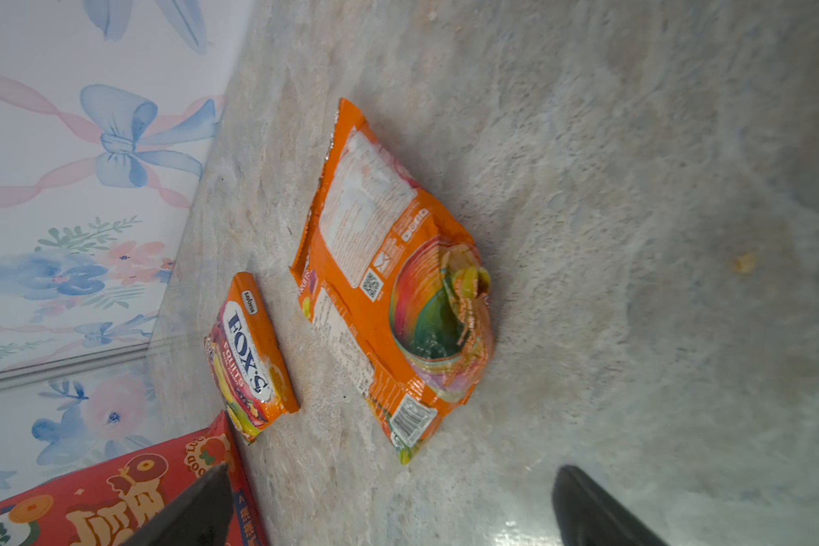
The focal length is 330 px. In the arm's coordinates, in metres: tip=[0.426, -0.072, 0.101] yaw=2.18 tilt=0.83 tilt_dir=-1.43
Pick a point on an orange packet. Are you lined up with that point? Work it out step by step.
Orange packet: pixel (392, 277)
Where the gripper would land if lowered straight down: (518, 390)
Offset right in the picture ≈ -0.049 m
Offset up in the picture ≈ 0.050 m
Picture right, in the arm's axes = (cos(yaw), sin(yaw)) = (cos(2.18), sin(2.18)) = (-0.572, 0.820)
Picture up, in the arm's axes = (-sin(yaw), cos(yaw)) = (-0.820, -0.572)
Move = offset right · picture right + offset up · picture up = -0.049 · (-0.572, 0.820) + 0.050 · (-0.820, -0.572) = (-0.013, -0.069) m
New position = tip + move = (0.426, -0.072) + (-0.013, -0.069) = (0.413, -0.141) m
Distance to move = √((-0.013)² + (-0.069)²) = 0.070 m
Lined up (within 0.02 m)? 0.070 ≥ 0.02, so no
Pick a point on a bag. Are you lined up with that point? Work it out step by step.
Bag: pixel (75, 528)
Where the gripper would land if lowered straight down: (518, 390)
Offset right in the picture ≈ -0.328 m
Offset up in the picture ≈ -0.168 m
Picture right, in the arm's axes = (cos(yaw), sin(yaw)) = (cos(2.18), sin(2.18)) = (-0.572, 0.820)
Picture up, in the arm's axes = (-sin(yaw), cos(yaw)) = (-0.820, -0.572)
Move = offset right · picture right + offset up · picture up = -0.328 · (-0.572, 0.820) + (-0.168) · (-0.820, -0.572) = (0.325, -0.173) m
New position = tip + move = (0.426, -0.072) + (0.325, -0.173) = (0.751, -0.245) m
Distance to move = √(0.325² + (-0.173)²) = 0.368 m
Lined up (within 0.02 m)? 0.368 ≥ 0.02, so no
